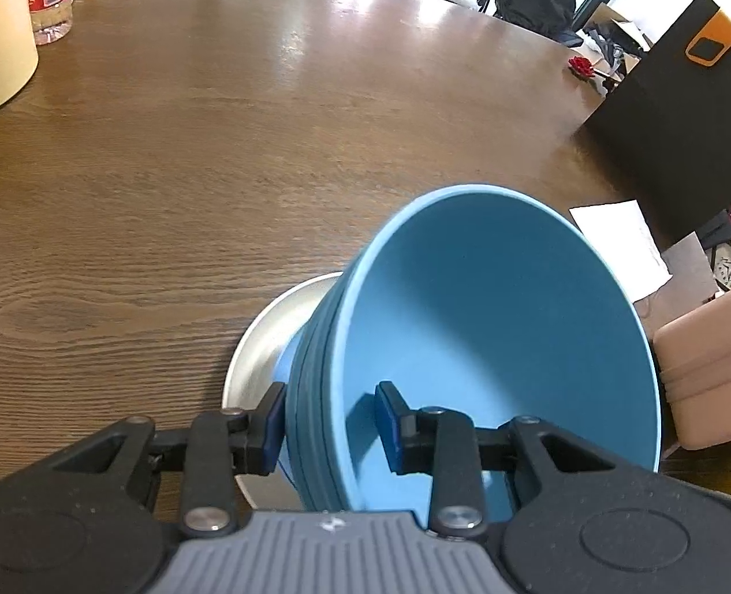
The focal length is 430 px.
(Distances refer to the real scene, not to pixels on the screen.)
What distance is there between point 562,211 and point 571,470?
17.74 inches

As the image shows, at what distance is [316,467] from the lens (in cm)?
10.4

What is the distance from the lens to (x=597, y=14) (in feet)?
6.504

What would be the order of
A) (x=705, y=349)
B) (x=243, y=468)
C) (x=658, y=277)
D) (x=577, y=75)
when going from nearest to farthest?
1. (x=243, y=468)
2. (x=705, y=349)
3. (x=658, y=277)
4. (x=577, y=75)

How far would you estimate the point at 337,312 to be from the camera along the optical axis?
11.0 centimetres

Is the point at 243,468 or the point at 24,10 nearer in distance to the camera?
the point at 243,468

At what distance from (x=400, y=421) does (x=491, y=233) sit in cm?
9.9

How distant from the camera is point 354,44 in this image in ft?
1.536

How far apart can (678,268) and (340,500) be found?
671mm

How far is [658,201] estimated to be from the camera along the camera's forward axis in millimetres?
566

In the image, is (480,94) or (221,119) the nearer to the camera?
(221,119)

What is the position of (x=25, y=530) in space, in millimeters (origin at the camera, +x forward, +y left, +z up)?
(44, 52, -37)

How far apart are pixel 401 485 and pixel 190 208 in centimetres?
24.8

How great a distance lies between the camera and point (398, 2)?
573 mm

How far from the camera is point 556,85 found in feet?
2.090

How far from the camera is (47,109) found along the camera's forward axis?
0.289m

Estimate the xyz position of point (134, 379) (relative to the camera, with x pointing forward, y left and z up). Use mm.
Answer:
(241, 145, -53)

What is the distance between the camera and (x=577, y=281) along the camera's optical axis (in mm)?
180

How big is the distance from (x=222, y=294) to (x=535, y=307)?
201 mm

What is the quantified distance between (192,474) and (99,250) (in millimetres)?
257

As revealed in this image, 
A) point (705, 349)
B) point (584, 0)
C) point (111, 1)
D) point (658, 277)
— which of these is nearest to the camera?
point (705, 349)

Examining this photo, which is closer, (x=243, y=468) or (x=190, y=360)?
(x=243, y=468)

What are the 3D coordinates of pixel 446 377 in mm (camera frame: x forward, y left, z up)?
(201, -39, -38)
